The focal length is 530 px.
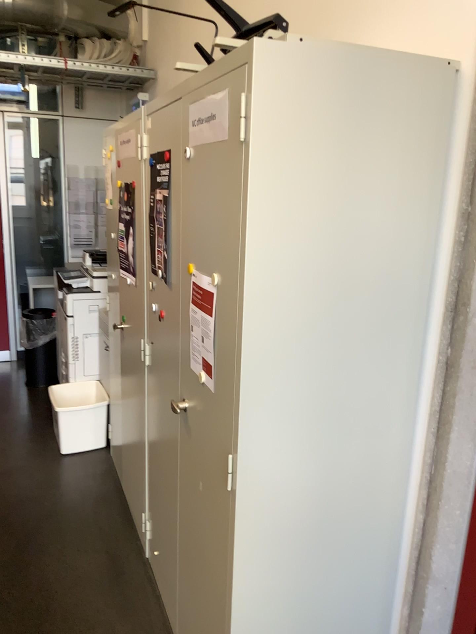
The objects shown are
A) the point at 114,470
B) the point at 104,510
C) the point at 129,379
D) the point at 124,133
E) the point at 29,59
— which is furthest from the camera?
the point at 29,59

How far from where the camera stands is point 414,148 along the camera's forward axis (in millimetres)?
1207

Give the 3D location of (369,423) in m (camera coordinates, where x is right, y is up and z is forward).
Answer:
(0.34, -0.29, 1.34)

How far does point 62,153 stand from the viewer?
181 inches

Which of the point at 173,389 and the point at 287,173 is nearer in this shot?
the point at 287,173

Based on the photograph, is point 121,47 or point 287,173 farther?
point 121,47

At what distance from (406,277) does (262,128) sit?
1.70 feet

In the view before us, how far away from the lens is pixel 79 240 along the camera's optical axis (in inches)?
190

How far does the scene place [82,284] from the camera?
3.65 metres

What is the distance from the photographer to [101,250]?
15.9 feet

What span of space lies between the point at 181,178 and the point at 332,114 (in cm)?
57

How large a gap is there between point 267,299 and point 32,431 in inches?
112

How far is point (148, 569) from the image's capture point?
2.25 m

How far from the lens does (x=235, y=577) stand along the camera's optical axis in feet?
4.25

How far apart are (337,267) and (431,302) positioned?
308 millimetres

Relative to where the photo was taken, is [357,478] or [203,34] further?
[203,34]

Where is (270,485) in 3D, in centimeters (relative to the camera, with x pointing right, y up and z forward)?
(8, -42, 127)

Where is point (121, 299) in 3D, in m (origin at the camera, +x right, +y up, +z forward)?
(-0.55, 0.05, 2.50)

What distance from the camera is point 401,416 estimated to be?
4.51ft

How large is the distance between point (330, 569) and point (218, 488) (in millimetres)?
375

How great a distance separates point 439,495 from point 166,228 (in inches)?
44.7

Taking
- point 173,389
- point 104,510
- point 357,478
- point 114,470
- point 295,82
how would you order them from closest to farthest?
1. point 295,82
2. point 357,478
3. point 173,389
4. point 104,510
5. point 114,470

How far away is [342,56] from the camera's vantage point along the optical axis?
1.10 m
